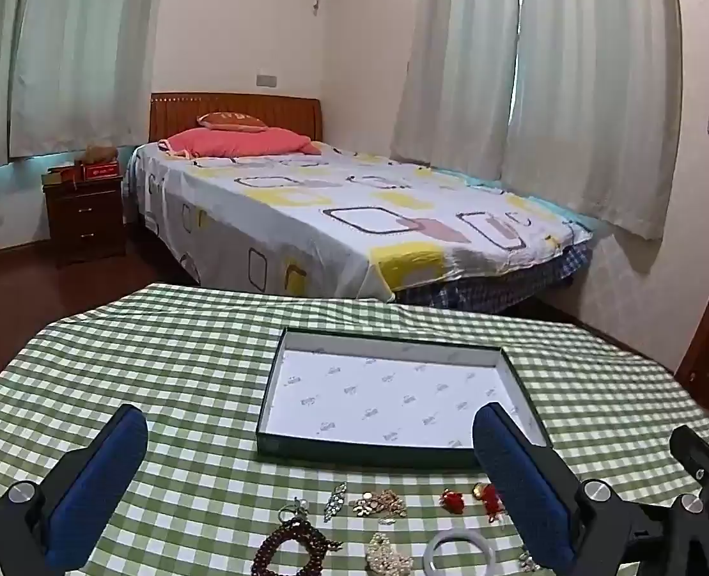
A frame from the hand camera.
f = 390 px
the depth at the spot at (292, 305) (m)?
0.67
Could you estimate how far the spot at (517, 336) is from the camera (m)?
0.73
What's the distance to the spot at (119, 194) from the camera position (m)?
1.87
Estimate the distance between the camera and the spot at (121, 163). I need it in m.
2.05
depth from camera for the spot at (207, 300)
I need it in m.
0.70
